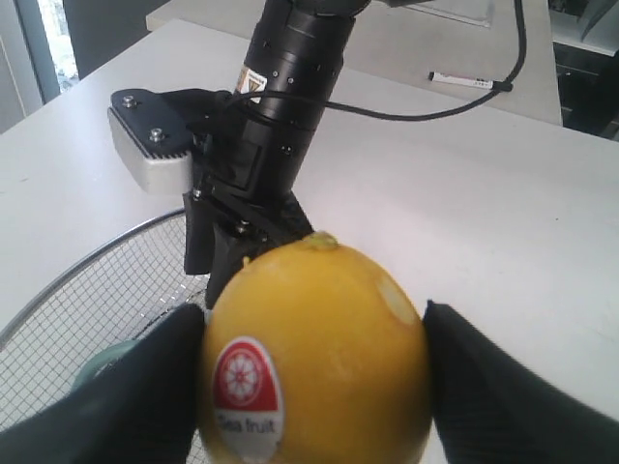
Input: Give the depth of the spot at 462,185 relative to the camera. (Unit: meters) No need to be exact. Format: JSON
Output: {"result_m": 0.58}
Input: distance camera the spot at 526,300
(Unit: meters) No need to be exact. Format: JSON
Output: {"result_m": 0.46}
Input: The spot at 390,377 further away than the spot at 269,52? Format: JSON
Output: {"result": false}
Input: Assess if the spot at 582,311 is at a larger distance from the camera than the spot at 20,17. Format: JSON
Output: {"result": false}
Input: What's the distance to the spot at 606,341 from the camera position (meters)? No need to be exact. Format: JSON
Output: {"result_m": 0.44}
